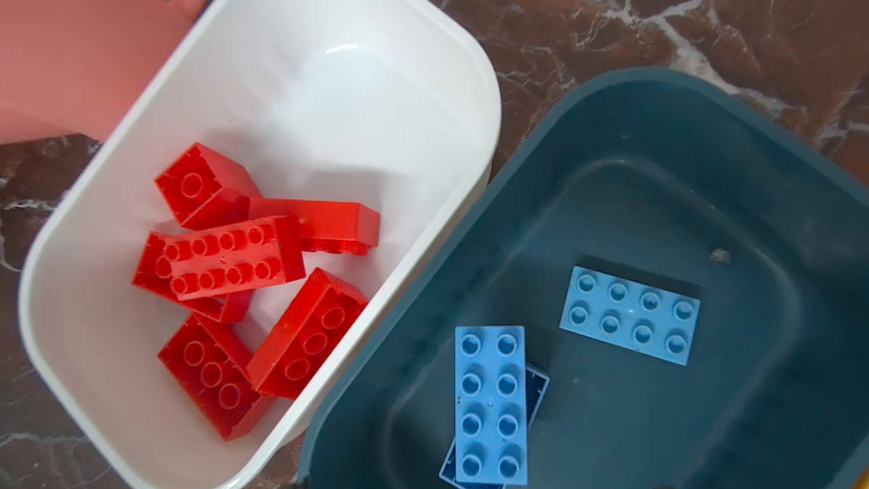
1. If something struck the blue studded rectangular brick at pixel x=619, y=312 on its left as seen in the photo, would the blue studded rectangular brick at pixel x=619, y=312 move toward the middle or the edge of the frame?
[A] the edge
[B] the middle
A
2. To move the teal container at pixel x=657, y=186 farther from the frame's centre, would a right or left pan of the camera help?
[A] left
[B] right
A
